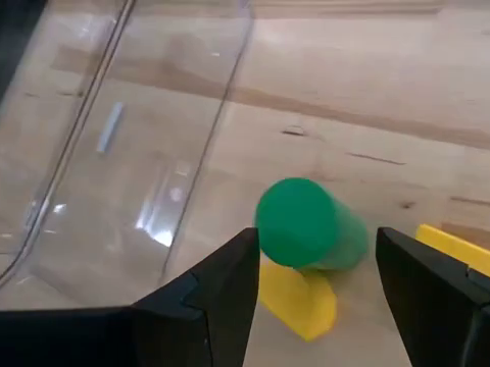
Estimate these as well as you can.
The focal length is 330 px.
Left/right offset of the yellow block at (295,300) with respect to the end effector? Reply in plain English.
0.8 cm to the left to line up with the yellow block at (295,300).
How far is the green round block at (310,224) displaced sideways from the gripper fingers? Reply in plain English.
For the green round block at (310,224): 0.4 cm to the left.
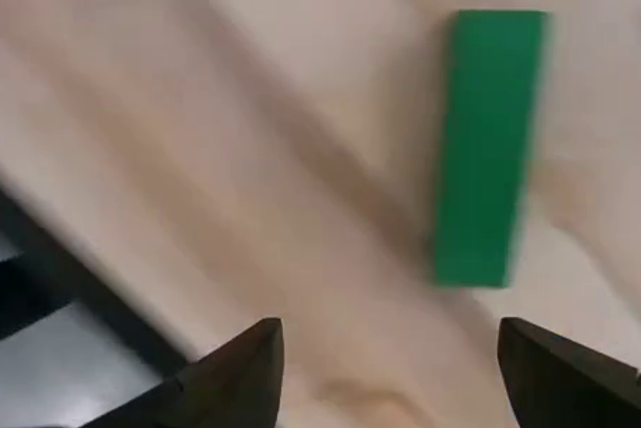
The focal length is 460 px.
Left/right offset of the green bar at (488,142) with respect to the end effector? Reply in plain English.
2.8 cm to the right to line up with the green bar at (488,142).
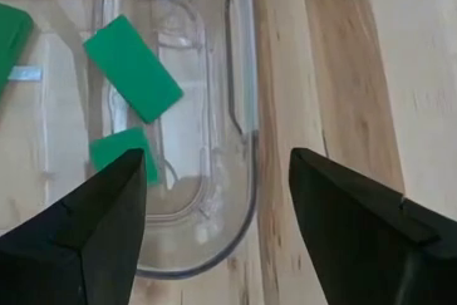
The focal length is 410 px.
Left/right offset of the bin at (242,57) with respect to the end effector? Reply in plain English.
2.8 cm to the right to line up with the bin at (242,57).
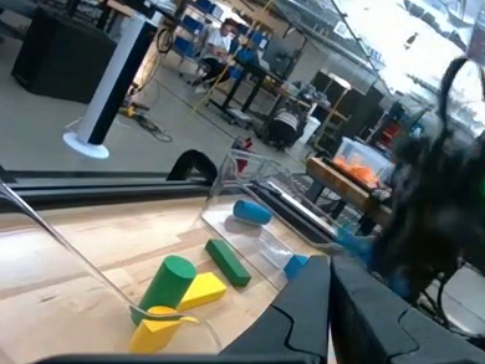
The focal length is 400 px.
Left/right offset of the green bar at (226,263) with respect to the end effector? Reply in plain English.
9.3 cm to the left to line up with the green bar at (226,263).
